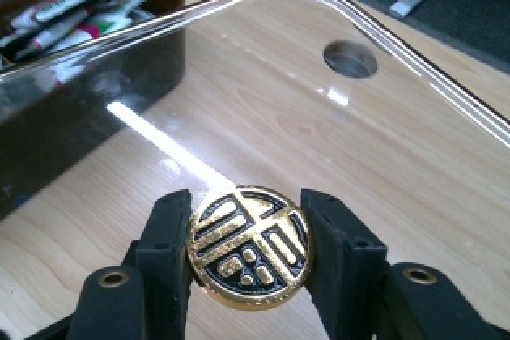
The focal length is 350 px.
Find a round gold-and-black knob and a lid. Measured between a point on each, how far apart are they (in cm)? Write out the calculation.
Round gold-and-black knob: pixel (246, 245), depth ~ 8.8 cm
Lid: pixel (392, 144), depth ~ 26.6 cm
Difference across the image ~ 13.5 cm
Depth difference = 26.6 - 8.8 = 17.8 cm
Distance = sqrt(difference across the image**2 + depth difference**2) = sqrt(13.5**2 + 17.8**2) = 22.3 cm
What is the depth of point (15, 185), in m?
0.206
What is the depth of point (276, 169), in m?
0.248
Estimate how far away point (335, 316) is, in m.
0.076
